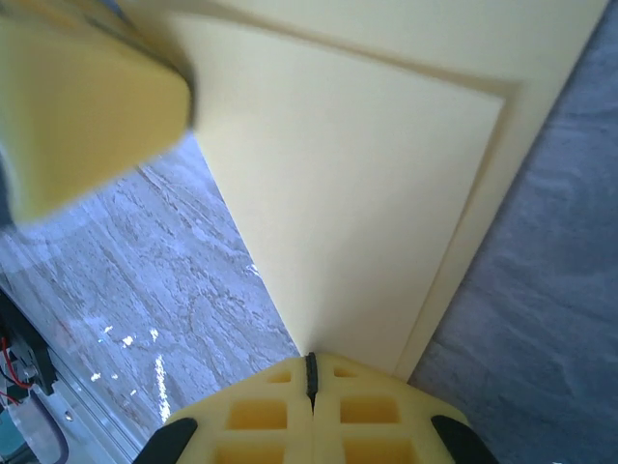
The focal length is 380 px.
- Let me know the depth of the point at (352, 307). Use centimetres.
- The point at (352, 307) sits about 8.0cm away.
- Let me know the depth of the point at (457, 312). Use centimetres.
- The point at (457, 312) sits about 6.6cm away.
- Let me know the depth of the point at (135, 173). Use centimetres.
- The point at (135, 173) sits about 11.6cm away.
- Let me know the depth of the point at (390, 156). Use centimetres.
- The point at (390, 156) sits about 6.3cm away.
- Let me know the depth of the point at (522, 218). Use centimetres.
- The point at (522, 218) sits about 5.4cm away.
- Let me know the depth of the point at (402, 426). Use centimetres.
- The point at (402, 426) sits about 6.0cm away.
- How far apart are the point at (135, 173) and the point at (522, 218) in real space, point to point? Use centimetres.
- Approximately 10.6cm.
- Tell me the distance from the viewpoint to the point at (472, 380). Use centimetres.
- I'd estimate 6.9cm.
